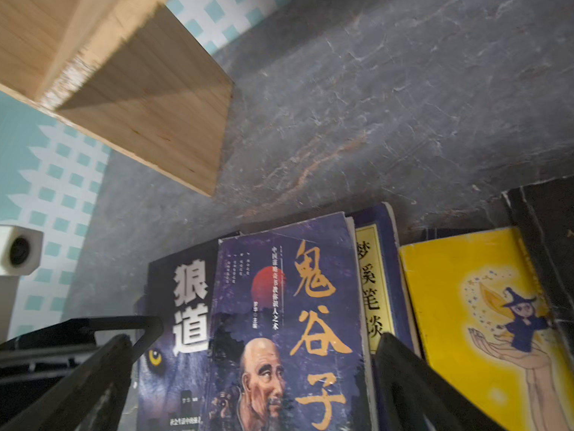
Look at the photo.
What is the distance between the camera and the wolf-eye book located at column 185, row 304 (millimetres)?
about 283 mm
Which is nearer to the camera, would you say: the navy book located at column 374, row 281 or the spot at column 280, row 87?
the navy book located at column 374, row 281
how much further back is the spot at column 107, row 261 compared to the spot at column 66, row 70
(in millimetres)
about 317 mm
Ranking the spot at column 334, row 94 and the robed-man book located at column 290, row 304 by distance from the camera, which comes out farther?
the spot at column 334, row 94
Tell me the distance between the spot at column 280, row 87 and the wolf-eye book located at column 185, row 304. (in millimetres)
about 298 mm
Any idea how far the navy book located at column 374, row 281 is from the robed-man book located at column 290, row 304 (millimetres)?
about 71 mm
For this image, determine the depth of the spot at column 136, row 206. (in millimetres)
about 470 mm
